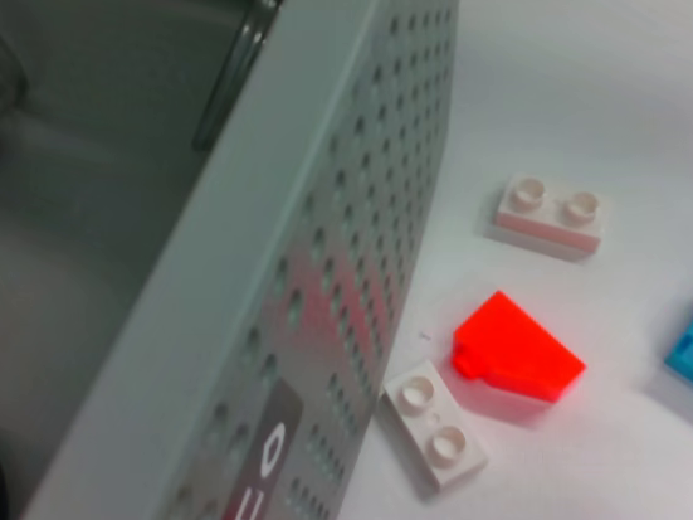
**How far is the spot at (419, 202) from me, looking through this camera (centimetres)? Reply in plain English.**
20.4 centimetres, roughly.

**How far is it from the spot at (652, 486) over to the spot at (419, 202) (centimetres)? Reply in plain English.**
Straight line: 9.8 centimetres.

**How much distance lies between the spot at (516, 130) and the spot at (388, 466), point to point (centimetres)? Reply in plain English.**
11.9 centimetres or so.

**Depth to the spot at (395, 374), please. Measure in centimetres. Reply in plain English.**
It's about 22.7 centimetres away.

